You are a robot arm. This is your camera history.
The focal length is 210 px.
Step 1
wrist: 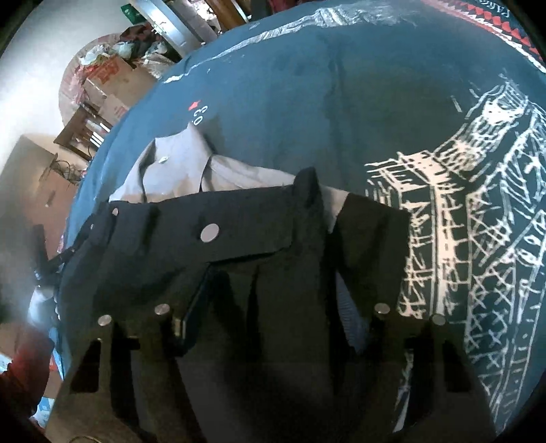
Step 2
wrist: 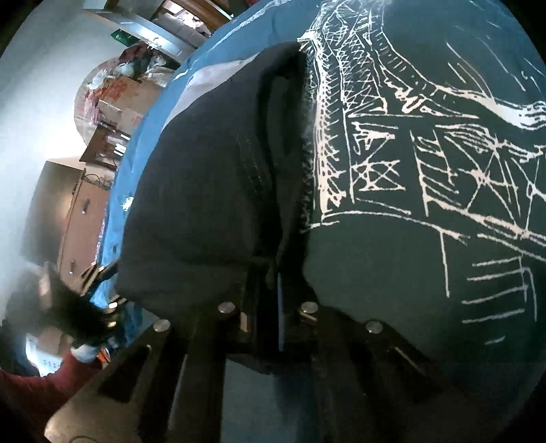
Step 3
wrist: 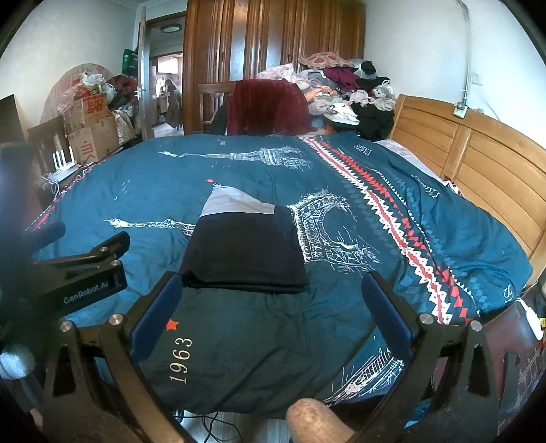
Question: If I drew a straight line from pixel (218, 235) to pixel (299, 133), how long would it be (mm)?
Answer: 1288 mm.

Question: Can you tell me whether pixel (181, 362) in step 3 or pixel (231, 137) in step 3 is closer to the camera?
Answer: Pixel (181, 362) in step 3.

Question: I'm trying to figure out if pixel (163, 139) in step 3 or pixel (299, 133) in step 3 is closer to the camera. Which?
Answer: Pixel (163, 139) in step 3.

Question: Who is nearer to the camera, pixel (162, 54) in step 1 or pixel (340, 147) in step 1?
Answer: Pixel (340, 147) in step 1.

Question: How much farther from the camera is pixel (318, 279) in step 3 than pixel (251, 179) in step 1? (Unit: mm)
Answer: 262 mm.

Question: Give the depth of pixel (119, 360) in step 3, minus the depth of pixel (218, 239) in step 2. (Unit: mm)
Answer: -81 mm.

